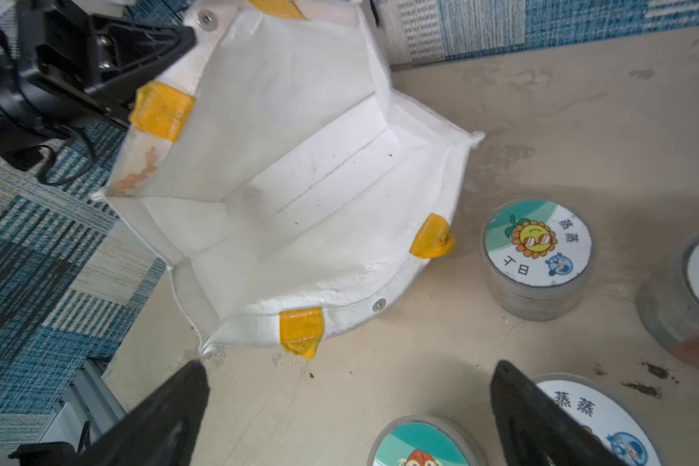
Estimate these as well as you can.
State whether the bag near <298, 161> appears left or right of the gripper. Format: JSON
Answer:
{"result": "left"}
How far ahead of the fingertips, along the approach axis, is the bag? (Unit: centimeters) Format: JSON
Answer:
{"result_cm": 30.4}
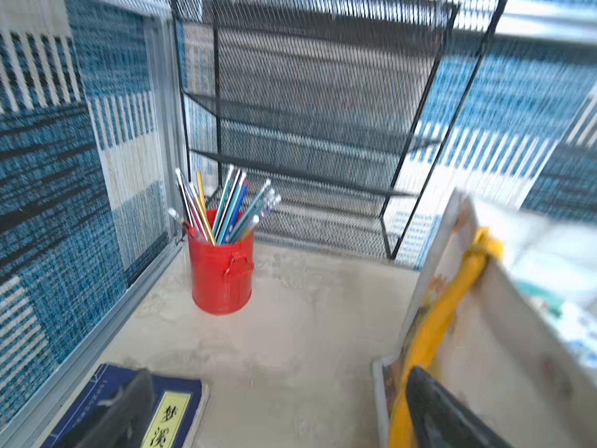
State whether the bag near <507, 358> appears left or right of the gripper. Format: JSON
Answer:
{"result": "right"}
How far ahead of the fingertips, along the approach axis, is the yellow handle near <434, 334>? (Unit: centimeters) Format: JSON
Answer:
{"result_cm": 6.4}
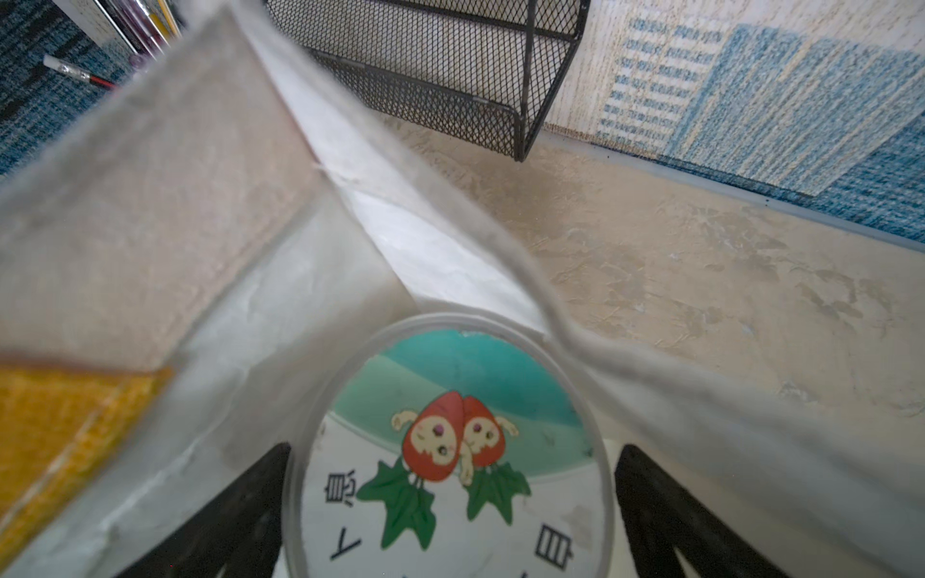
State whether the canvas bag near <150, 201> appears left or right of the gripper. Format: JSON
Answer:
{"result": "left"}
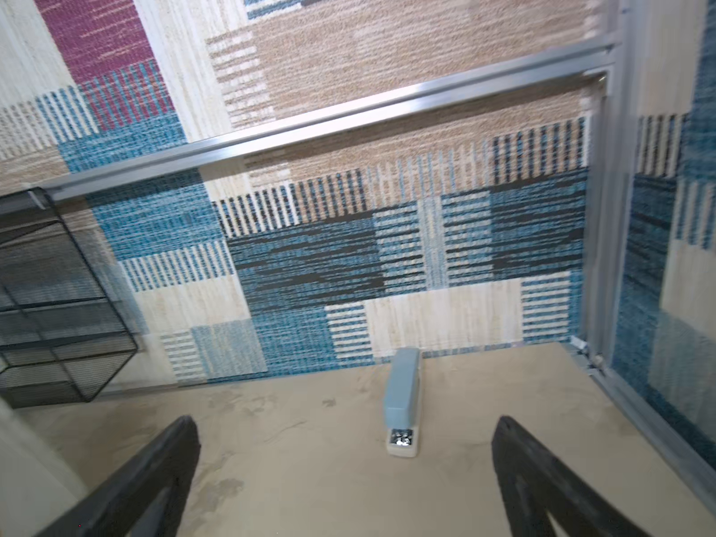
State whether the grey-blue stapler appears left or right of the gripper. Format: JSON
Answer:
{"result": "right"}
